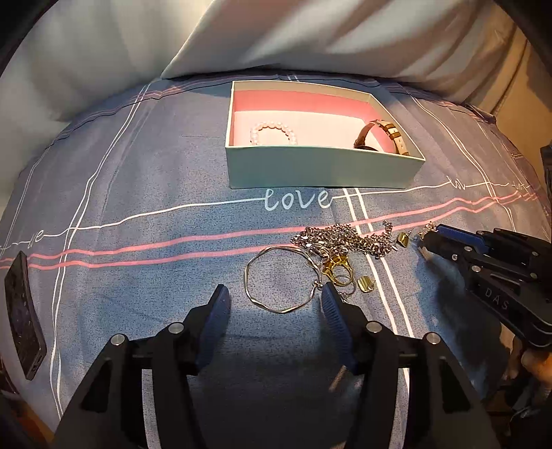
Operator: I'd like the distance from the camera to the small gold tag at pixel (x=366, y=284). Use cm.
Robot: 15.3 centimetres
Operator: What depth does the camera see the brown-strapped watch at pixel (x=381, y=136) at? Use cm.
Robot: 24.3 centimetres
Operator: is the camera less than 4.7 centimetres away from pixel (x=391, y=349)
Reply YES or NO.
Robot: NO
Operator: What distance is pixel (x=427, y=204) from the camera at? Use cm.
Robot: 19.8 centimetres
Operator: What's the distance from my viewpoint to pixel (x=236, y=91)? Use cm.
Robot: 22.9 centimetres
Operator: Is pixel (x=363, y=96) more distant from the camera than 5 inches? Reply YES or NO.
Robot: YES
